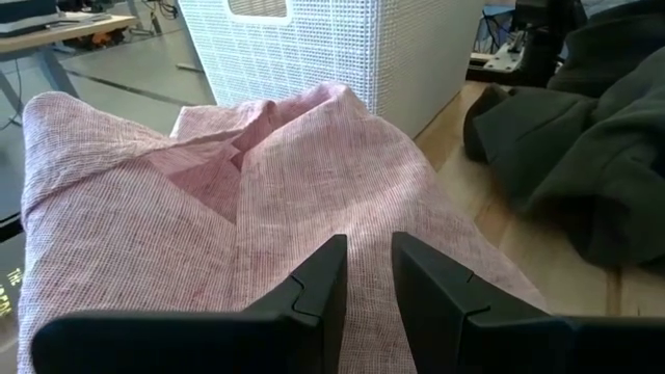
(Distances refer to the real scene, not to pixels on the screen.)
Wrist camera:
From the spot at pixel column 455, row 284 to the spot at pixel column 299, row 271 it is 34 millimetres.
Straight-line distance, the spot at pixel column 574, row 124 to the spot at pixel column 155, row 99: 3266 millimetres.
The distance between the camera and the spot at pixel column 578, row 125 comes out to 325 millimetres.
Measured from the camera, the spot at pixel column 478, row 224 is 335 millimetres away.
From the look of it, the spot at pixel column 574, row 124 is 325 millimetres from the camera.
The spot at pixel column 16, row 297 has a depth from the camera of 250 millimetres.
